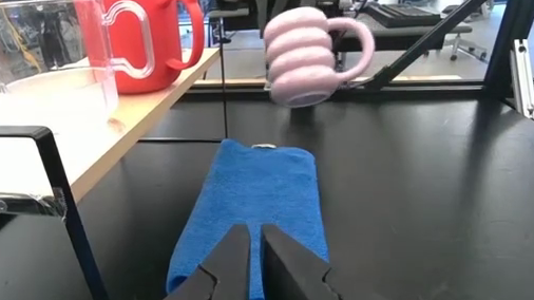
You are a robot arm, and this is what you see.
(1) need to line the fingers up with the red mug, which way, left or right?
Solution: left
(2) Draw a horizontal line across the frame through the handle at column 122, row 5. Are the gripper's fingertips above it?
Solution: no
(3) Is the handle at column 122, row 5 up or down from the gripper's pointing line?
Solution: up
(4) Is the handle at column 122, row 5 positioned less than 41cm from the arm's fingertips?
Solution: yes
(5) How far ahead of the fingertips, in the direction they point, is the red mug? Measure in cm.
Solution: approx. 13.7cm
